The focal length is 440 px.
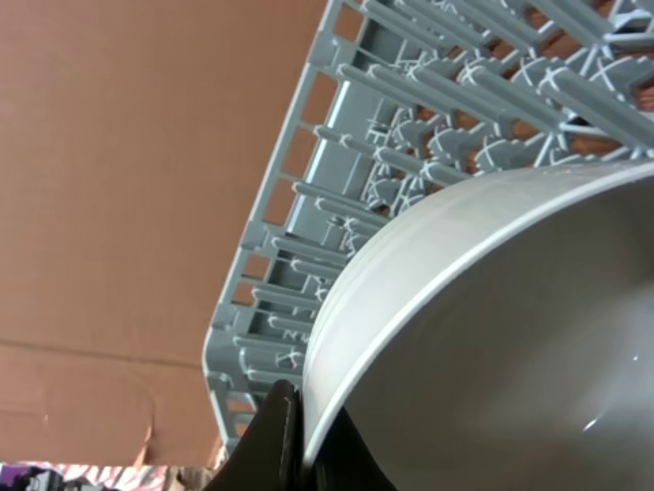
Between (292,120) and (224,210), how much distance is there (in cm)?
15.7

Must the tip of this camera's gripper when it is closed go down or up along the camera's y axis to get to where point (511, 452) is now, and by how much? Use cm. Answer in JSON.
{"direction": "down", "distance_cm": 3.3}

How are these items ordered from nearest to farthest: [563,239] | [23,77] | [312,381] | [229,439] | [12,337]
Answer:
[312,381] < [563,239] < [229,439] < [23,77] < [12,337]

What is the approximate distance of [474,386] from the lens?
14.6 centimetres

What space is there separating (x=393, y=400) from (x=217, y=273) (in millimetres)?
437

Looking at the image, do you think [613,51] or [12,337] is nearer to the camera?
[613,51]

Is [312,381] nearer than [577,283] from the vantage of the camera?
Yes

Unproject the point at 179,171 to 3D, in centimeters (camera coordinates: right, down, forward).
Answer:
(-16.7, -8.4, 49.1)

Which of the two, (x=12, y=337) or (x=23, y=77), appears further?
(x=12, y=337)

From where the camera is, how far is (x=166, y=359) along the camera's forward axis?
539mm

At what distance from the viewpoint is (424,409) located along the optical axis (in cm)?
13.9

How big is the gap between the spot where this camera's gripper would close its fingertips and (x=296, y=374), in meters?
0.380

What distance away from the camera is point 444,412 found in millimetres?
143

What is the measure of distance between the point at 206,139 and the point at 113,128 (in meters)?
0.097

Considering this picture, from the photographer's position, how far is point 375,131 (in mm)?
435

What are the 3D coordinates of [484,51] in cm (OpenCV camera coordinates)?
(12.0, -14.8, 34.2)

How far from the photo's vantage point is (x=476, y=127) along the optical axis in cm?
32.5

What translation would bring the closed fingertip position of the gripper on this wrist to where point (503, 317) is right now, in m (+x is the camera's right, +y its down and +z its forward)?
(0.061, -0.012, 0.046)

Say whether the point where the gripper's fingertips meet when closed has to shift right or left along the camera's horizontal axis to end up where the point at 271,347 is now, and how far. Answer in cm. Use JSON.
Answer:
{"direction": "left", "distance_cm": 5.4}

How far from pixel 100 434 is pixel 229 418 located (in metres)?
0.246

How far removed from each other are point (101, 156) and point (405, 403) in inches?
17.17

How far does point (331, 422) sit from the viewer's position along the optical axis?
6.6cm

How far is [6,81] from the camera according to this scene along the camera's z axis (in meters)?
0.402

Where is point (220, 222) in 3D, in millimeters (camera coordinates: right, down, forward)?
(-128, -27, 525)

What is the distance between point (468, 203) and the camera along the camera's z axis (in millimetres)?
90

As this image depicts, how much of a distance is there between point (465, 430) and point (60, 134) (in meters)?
0.460

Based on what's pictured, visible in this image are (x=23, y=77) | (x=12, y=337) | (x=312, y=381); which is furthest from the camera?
(x=12, y=337)
